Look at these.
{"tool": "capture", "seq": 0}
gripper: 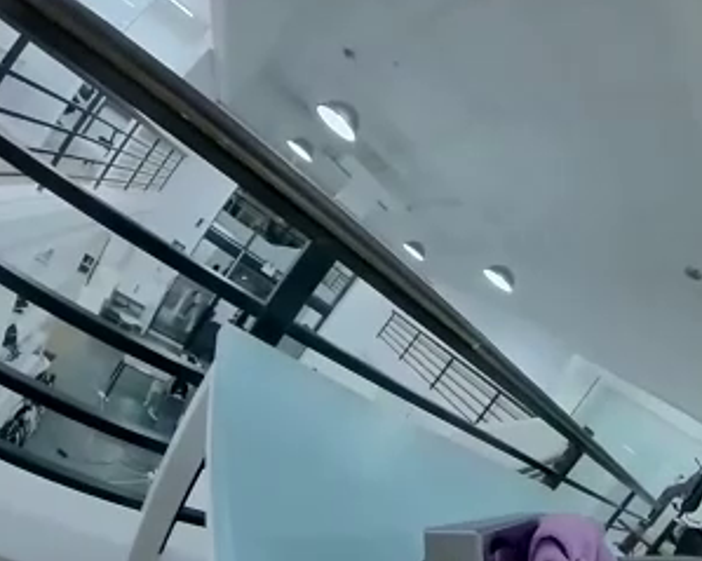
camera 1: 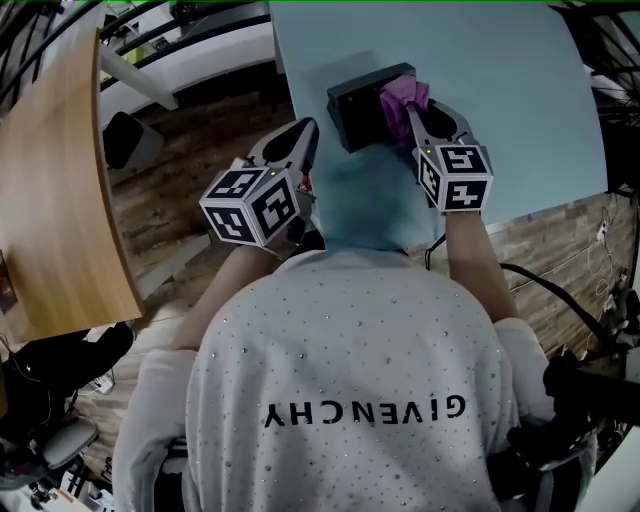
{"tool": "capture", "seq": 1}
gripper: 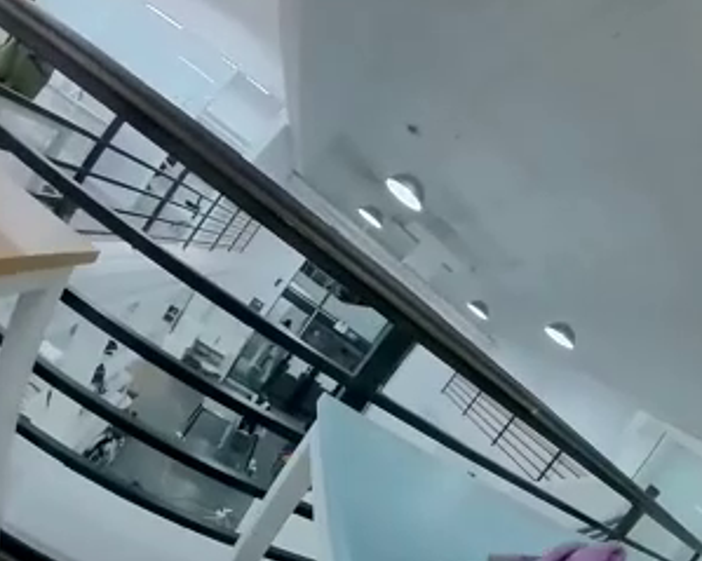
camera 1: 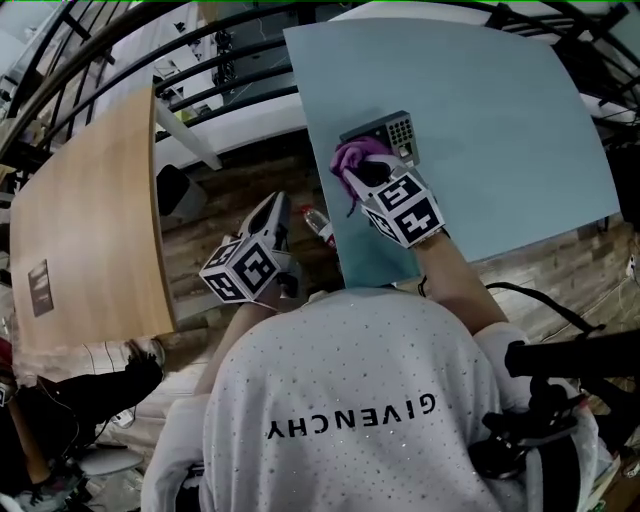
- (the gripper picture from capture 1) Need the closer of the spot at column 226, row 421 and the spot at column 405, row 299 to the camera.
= spot at column 405, row 299
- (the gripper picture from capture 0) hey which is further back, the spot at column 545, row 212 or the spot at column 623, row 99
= spot at column 545, row 212
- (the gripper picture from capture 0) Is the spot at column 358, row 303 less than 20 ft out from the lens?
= No.
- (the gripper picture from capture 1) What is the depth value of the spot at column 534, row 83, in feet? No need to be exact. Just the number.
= 10
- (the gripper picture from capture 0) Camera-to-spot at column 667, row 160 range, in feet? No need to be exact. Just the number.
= 8
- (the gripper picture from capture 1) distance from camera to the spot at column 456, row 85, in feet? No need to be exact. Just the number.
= 12
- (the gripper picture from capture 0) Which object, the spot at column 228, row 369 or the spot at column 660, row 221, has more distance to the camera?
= spot at column 660, row 221
